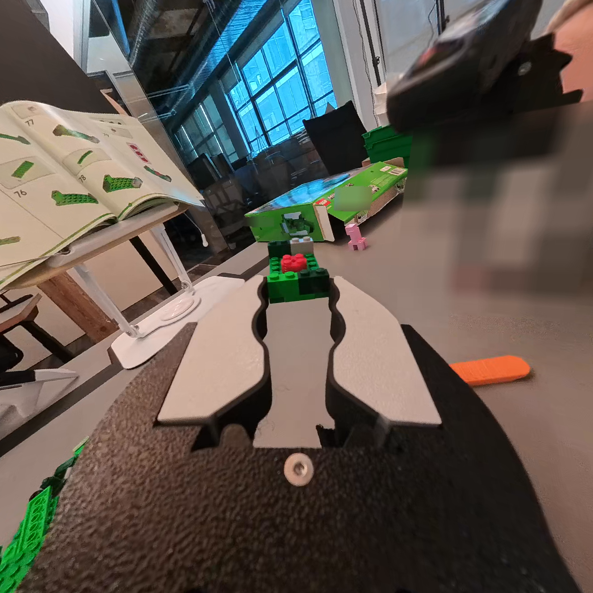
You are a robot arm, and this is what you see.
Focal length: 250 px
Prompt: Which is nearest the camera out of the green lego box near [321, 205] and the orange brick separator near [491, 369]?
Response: the orange brick separator

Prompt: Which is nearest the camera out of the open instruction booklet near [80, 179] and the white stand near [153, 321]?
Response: the open instruction booklet

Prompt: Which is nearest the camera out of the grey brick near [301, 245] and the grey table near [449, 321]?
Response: the grey brick

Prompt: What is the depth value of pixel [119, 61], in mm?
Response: 2818 millimeters

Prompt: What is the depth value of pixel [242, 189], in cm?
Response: 393.9 centimeters

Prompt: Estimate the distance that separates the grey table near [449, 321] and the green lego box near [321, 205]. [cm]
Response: 28.8 centimeters

